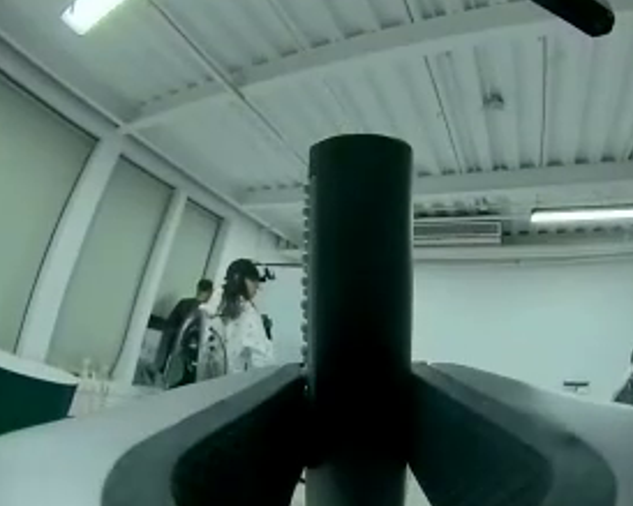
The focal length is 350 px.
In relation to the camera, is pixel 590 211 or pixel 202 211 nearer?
pixel 590 211

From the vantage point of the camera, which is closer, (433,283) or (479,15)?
(479,15)

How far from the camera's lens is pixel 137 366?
5068mm

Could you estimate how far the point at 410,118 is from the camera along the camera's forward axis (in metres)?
3.513

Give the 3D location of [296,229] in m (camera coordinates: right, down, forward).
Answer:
(-0.398, -0.456, 6.982)

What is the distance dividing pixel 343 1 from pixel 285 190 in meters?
3.509

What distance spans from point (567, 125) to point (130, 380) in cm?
650.0

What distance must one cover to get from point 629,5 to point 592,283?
16.170 ft

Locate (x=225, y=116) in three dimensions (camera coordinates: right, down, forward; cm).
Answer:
(-114.5, -164.1, 401.9)

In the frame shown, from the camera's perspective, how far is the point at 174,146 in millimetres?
4861

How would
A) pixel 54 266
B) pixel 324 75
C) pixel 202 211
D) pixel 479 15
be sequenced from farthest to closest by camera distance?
1. pixel 202 211
2. pixel 54 266
3. pixel 324 75
4. pixel 479 15

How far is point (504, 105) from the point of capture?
296.4 cm

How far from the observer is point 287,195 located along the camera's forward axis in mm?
5577

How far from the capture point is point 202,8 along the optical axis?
8.436 feet

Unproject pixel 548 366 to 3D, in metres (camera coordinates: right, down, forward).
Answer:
(3.771, 2.000, 5.017)

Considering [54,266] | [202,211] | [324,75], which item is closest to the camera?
[324,75]

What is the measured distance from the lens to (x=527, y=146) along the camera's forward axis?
348.8cm

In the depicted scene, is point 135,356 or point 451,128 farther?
point 135,356

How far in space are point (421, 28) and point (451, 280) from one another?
4.763 metres

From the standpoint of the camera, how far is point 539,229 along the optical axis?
536.8 centimetres

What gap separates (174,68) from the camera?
3.369 meters

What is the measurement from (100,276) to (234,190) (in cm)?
253.8

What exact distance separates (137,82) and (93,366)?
377.7cm
